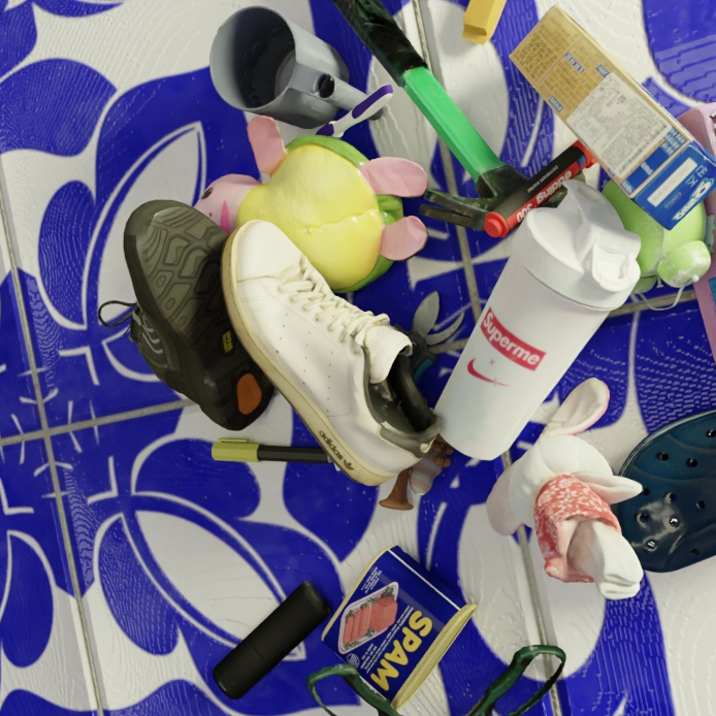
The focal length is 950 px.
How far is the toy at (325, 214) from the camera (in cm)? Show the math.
Edges: (248, 139), (427, 238)
Actual span across the line of sight ≈ 17.9 cm
Span in the image = sqrt((427 - 248)^2 + (238 - 139)^2) = 205 px
Depth = focal length * actual span / span in the image = 950 * 17.9 / 205 = 83.0 cm
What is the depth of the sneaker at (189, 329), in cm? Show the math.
Edges: (157, 200), (227, 429)
Actual span across the line of sight ≈ 21.6 cm
Span in the image = sqrt((227 - 157)^2 + (429 - 200)^2) = 239 px
Depth = focal length * actual span / span in the image = 950 * 21.6 / 239 = 85.9 cm
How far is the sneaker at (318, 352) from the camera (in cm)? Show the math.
Edges: (236, 228), (419, 461)
Actual span across the line of sight ≈ 23.7 cm
Span in the image = sqrt((419 - 236)^2 + (461 - 228)^2) = 296 px
Depth = focal length * actual span / span in the image = 950 * 23.7 / 296 = 76.1 cm
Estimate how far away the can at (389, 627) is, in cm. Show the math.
Edges: (440, 581), (364, 679)
Actual span across the line of sight ≈ 11.0 cm
Span in the image = sqrt((440 - 364)^2 + (679 - 581)^2) = 124 px
Depth = focal length * actual span / span in the image = 950 * 11.0 / 124 = 84.3 cm
